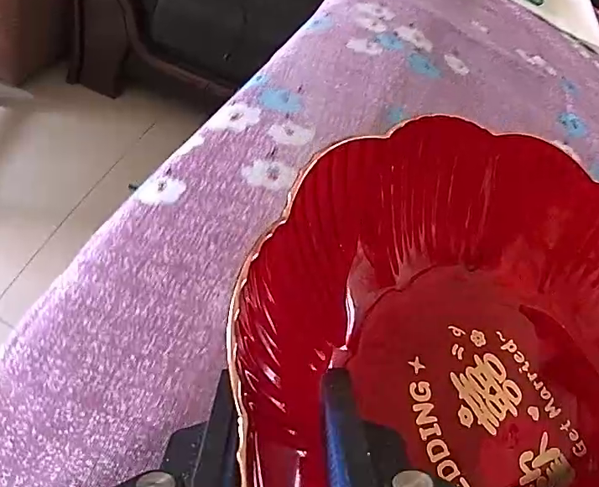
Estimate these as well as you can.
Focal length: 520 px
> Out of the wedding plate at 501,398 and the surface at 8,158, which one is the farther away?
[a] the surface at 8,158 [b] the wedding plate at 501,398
a
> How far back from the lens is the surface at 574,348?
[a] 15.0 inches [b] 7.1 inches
b
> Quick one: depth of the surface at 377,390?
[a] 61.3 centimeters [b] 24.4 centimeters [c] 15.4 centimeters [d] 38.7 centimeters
c
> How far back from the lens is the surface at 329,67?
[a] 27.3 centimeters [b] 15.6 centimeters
a
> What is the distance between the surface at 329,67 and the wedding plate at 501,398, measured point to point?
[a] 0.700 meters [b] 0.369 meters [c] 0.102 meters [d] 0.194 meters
d
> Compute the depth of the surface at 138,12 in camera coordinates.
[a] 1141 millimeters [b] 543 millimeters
a
